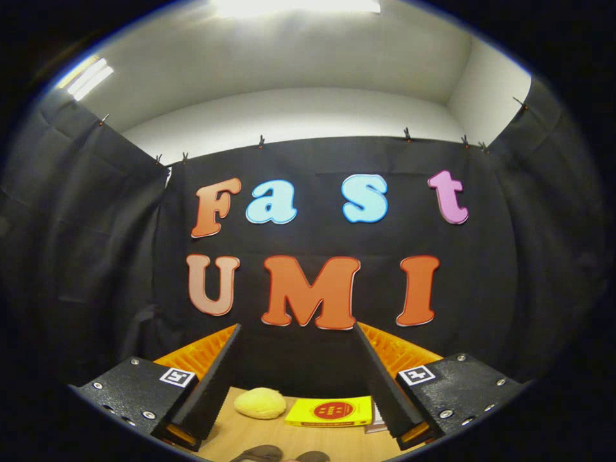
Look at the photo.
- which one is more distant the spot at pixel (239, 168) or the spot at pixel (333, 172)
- the spot at pixel (239, 168)
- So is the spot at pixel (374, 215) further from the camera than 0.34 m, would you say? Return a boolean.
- true
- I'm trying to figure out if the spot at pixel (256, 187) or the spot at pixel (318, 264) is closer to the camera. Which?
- the spot at pixel (318, 264)
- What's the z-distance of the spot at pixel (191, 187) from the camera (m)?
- 1.084 m
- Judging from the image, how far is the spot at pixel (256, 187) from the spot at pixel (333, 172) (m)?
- 0.361 m
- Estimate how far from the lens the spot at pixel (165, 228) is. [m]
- 1.019 m
